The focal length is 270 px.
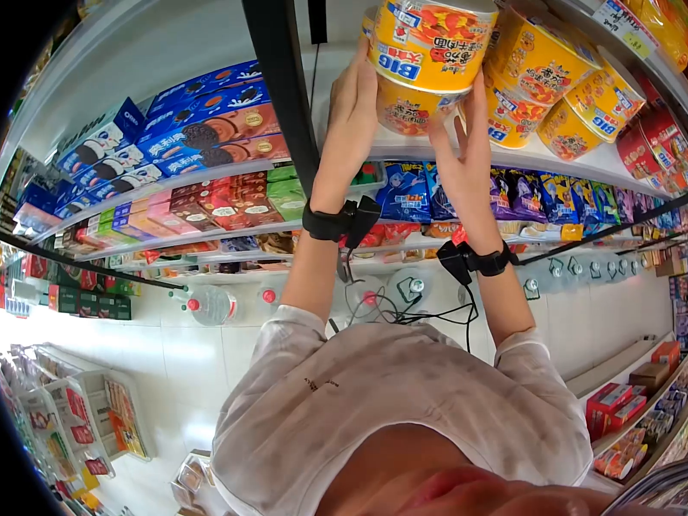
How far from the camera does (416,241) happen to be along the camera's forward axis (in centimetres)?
86.9

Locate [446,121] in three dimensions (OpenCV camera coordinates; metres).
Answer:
(0.143, -0.202, 0.329)

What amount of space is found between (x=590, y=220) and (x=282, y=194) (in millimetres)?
894

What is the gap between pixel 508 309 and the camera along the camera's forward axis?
12.86 inches

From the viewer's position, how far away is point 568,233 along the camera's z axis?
0.861 metres

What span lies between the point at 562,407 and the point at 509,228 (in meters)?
0.829

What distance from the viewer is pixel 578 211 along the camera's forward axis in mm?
558

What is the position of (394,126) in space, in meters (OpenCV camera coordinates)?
(0.065, -0.185, 0.334)

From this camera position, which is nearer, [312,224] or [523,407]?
[523,407]

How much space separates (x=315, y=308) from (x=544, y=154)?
0.474 meters

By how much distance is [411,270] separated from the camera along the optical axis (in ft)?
3.999

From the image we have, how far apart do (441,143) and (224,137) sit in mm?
258

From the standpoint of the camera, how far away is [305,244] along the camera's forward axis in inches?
13.29

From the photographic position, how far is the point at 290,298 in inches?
14.48

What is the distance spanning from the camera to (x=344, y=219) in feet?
1.033

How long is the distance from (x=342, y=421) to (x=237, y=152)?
1.122 ft

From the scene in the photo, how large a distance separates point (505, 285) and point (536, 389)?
15.8 cm

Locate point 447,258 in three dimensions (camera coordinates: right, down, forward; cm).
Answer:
(13.6, 0.0, 32.8)

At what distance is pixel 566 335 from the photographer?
1.460m
